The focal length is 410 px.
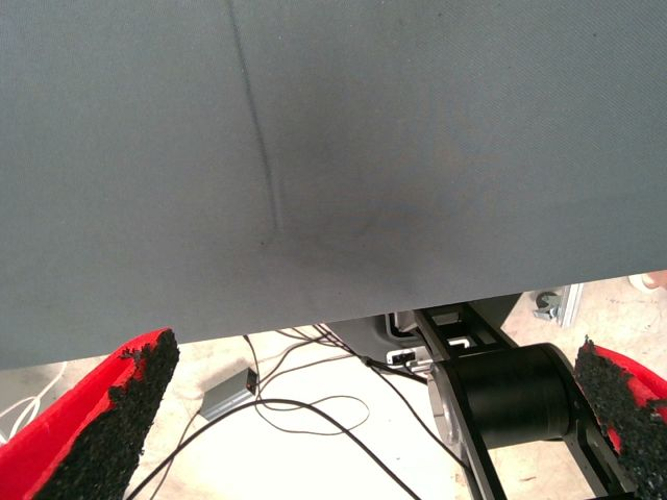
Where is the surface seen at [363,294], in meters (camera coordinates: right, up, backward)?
(0.014, -0.024, -0.254)

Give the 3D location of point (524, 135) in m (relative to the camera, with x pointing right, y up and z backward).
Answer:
(0.099, 0.064, -0.217)

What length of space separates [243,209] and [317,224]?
0.135 ft

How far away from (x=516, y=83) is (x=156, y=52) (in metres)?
0.173

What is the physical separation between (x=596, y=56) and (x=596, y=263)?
0.413 ft

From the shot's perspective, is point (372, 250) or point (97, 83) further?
point (372, 250)

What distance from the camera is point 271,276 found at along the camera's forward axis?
0.242 meters

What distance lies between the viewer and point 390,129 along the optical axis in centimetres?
20.9

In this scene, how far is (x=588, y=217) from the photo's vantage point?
244mm

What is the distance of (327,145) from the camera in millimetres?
209

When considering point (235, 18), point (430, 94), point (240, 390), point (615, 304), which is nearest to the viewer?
point (235, 18)

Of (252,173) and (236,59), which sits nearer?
(236,59)

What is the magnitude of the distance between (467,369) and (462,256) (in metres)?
0.335

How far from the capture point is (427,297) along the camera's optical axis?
10.25 inches

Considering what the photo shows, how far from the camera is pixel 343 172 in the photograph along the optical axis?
217 millimetres

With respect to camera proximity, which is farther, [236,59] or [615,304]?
[615,304]

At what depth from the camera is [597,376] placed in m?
0.089

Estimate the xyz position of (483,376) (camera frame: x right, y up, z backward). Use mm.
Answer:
(184, -156, -523)

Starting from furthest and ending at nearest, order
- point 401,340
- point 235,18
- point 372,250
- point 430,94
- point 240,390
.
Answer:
point 240,390, point 401,340, point 372,250, point 430,94, point 235,18

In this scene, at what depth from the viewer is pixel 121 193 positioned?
0.210 m

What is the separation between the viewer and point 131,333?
251 millimetres

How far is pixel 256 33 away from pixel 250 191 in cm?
7.5

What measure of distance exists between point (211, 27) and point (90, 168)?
0.304ft
